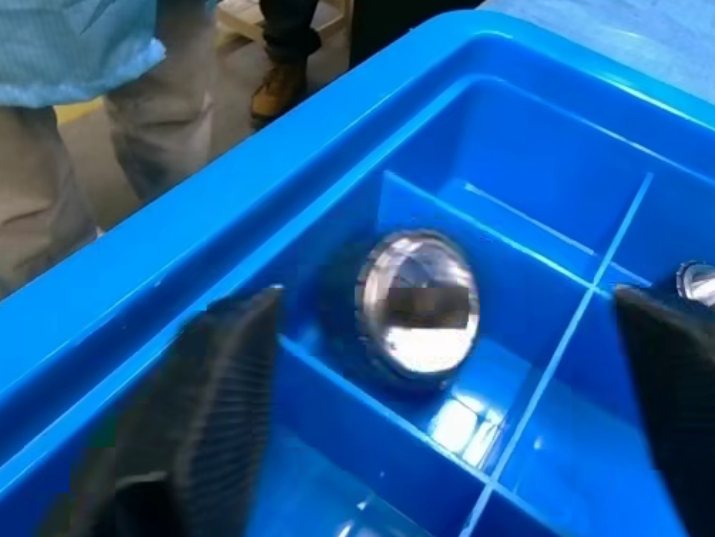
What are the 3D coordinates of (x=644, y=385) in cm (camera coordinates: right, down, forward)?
(4.8, 1.9, 9.2)

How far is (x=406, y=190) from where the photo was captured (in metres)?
0.151

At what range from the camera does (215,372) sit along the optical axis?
0.239 feet

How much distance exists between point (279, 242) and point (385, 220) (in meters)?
0.043

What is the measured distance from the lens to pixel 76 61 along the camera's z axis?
48.0 cm

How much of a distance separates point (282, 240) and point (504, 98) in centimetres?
9.6

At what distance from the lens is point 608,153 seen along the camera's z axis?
0.170m

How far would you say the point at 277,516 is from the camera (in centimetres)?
14.4

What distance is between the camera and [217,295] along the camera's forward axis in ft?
0.386

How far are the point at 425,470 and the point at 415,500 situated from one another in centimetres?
1.9

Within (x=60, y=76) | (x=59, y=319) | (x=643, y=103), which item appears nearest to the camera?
(x=59, y=319)

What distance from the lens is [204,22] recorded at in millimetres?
686

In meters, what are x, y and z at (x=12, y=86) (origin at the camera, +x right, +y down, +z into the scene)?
(-0.289, -0.153, 0.469)

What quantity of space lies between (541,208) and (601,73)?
0.050 metres

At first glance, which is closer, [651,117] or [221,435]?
[221,435]

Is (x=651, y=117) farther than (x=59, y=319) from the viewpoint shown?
Yes

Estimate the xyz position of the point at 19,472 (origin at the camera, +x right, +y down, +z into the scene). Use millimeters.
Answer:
(-54, 33, 92)

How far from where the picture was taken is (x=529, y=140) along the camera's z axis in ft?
0.600

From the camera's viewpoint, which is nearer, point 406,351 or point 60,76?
point 406,351

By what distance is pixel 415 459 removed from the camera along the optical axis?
11.8 centimetres

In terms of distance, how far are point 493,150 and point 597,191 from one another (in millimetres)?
38

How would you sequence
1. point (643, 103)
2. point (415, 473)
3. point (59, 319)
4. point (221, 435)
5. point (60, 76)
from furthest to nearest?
point (60, 76)
point (643, 103)
point (415, 473)
point (59, 319)
point (221, 435)

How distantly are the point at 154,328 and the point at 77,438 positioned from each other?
0.023m
